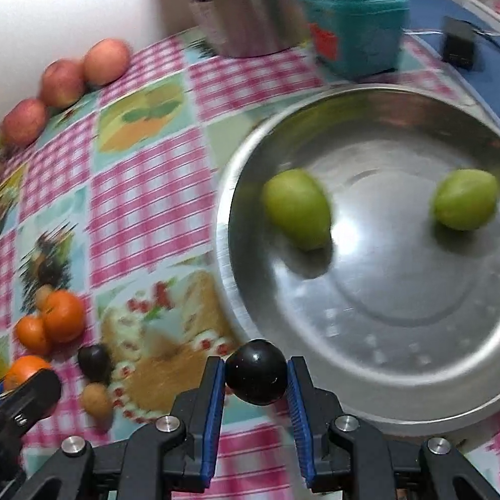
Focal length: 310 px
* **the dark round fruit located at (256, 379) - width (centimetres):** 2.6
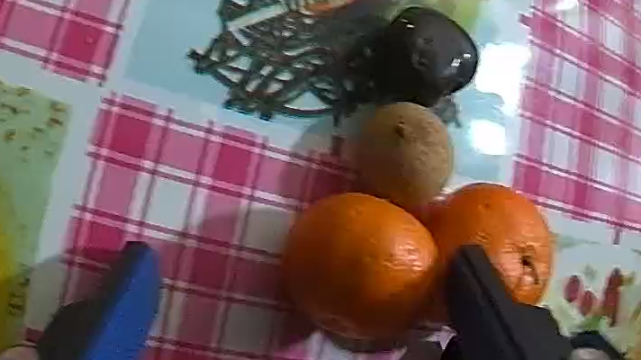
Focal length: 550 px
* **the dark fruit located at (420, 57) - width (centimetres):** 2.7
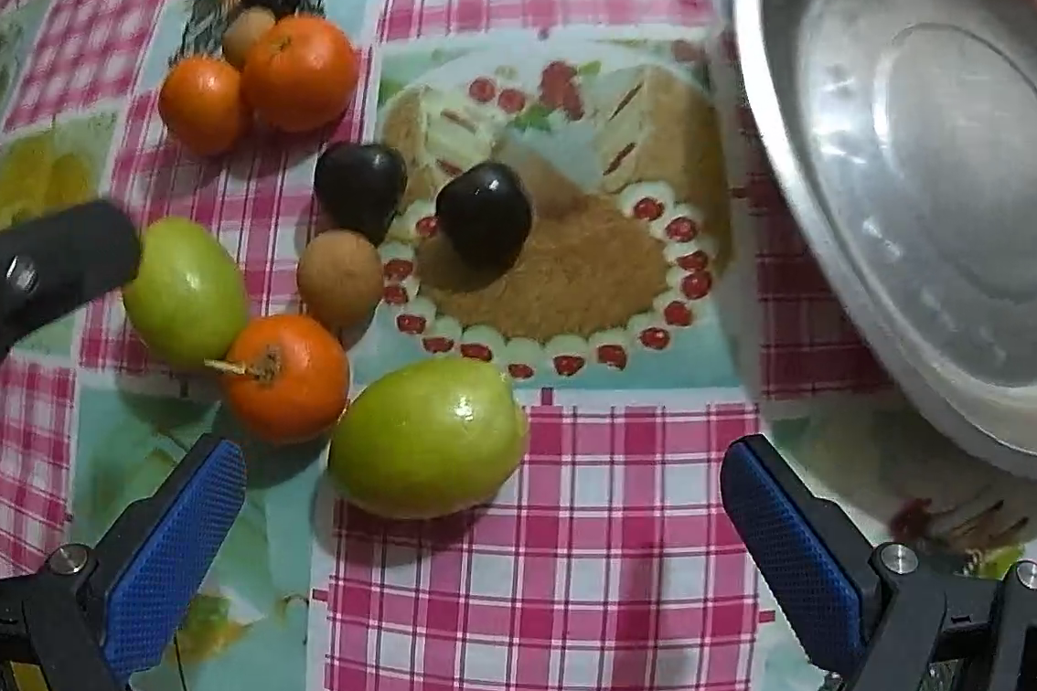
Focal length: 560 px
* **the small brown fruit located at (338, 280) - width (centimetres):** 2.7
